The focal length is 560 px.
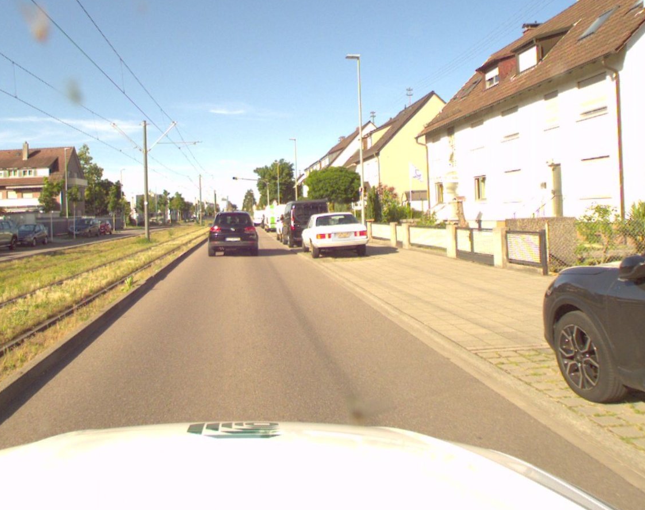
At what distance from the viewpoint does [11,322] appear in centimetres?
754

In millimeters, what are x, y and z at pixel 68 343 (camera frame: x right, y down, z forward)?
(-2891, 996, 5985)

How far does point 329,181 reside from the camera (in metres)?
39.7

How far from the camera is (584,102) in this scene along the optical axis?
2076 centimetres

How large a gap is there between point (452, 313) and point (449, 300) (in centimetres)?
116

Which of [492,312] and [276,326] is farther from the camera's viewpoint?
[492,312]

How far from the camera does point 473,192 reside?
2999cm

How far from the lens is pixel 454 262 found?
15.2m

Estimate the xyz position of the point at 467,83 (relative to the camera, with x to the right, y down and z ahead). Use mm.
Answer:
(8640, -10525, 35859)

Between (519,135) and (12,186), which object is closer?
(519,135)

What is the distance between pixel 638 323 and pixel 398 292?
20.9ft

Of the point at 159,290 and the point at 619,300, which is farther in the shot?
the point at 159,290

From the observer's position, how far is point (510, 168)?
2608cm

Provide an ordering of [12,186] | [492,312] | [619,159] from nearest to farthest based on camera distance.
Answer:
[492,312]
[619,159]
[12,186]

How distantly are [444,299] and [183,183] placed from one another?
71.3m

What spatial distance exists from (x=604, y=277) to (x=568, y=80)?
19183 millimetres

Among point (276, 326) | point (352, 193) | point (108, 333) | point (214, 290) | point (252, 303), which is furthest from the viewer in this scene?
point (352, 193)

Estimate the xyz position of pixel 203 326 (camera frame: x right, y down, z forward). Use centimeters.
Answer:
(-164, 94, 740)

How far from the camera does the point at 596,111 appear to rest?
2026cm

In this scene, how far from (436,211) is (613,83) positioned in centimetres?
1309

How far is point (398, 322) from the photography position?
313 inches

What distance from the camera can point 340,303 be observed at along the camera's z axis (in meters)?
9.39

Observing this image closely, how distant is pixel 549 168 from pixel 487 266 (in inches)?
429
